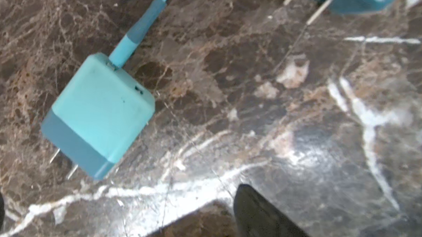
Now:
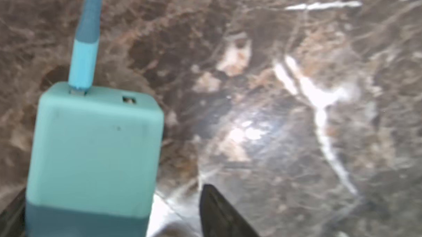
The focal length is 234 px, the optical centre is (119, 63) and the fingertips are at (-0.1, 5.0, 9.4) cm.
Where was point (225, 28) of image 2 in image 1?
[288, 49]
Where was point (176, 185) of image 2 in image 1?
[230, 167]
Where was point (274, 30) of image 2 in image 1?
[332, 55]
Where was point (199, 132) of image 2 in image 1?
[255, 129]
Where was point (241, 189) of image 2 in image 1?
[286, 182]
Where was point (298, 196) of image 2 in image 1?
[339, 199]
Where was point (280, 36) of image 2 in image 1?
[337, 60]
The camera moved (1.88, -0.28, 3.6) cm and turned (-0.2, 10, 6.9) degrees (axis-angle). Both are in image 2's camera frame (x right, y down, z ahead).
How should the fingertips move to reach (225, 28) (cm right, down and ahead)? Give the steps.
Same point in image 1: (288, 49)
Lens distortion: small
With the camera's turn undone = (288, 49) rotated by (0.2, -10, -6.9) degrees = (230, 34)
Parallax in y = 34 - 28 = 6 px, too small to triangulate
Depth by eye ≈ 9.3 cm
Right of the camera = (x - centre x) * depth / focal length = (225 - 119) * 9.3 / 234 = 4.2 cm
Down from the camera = (y - centre y) * depth / focal length = (28 - 63) * 9.3 / 234 = -1.4 cm
From the fingertips = (right, down, depth) - fingertips = (4.2, -1.4, 9.3) - (-0.1, 5.0, 9.4) = (4.3, -6.4, -0.1) cm
Would closing now pinch that exact spot? no
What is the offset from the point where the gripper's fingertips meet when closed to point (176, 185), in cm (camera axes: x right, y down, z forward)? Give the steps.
Same point in image 1: (230, 167)
Lens distortion: small
With the camera's turn undone = (230, 167) rotated by (0.2, -10, -6.9) degrees = (194, 148)
Parallax in y = 148 - 185 = -37 px
Pixels from centre = 148 - 63 = 85 px
Depth = (focal length * move down - pixels from centre * move ahead) / parallax = (234 * (-0.28) - 85 * 3.6) / (-37) = (-65.52 - 306) / (-37) = -371.52 / (-37) = 10.0 cm
Right of the camera ≈ 2.5 cm
Down from the camera ≈ 4.9 cm
From the fingertips = (right, down, depth) - fingertips = (2.5, 4.9, 10.0) - (-0.1, 5.0, 9.4) = (2.6, -0.1, 0.6) cm
Would closing now pinch that exact spot? maybe
